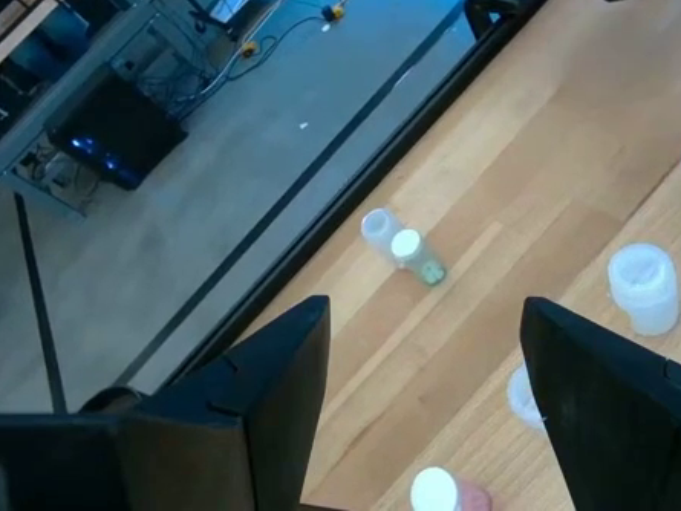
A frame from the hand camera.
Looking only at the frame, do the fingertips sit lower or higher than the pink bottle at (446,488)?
Higher.
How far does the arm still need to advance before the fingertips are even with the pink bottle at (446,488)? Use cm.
~10.0 cm.
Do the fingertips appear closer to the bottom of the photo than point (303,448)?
No.
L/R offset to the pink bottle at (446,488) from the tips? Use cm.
2.3 cm to the right.
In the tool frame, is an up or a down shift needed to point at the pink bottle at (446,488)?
Down.
